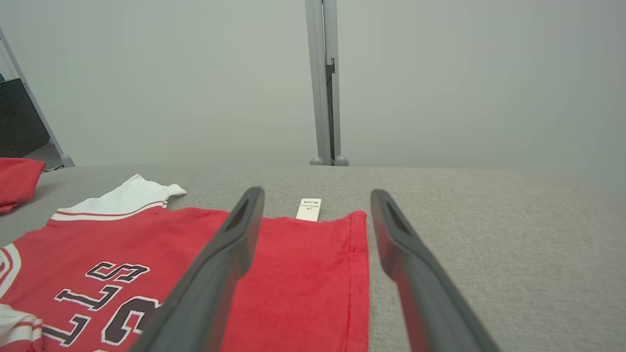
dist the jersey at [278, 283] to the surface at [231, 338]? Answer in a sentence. The real-world distance between the jersey at [278, 283] and the surface at [231, 338] is approximately 57 millimeters.
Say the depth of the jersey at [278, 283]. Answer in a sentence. The camera sees the jersey at [278, 283] at a depth of 245 millimeters.
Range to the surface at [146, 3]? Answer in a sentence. The distance between the lens and the surface at [146, 3] is 677 millimeters.
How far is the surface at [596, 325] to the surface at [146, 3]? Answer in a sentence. In the real scene, the surface at [596, 325] and the surface at [146, 3] are separated by 970 millimeters, point to point.
